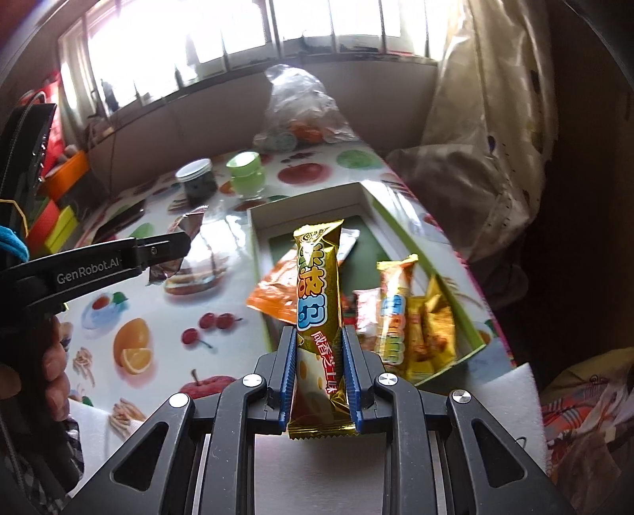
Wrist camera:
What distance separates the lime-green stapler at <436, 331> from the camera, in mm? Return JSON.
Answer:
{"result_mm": null}
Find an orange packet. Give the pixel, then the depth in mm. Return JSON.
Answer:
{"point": [274, 297], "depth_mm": 191}
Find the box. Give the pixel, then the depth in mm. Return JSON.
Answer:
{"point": [400, 233], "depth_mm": 236}
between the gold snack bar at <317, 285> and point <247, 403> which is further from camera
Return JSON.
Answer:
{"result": "gold snack bar at <317, 285>"}
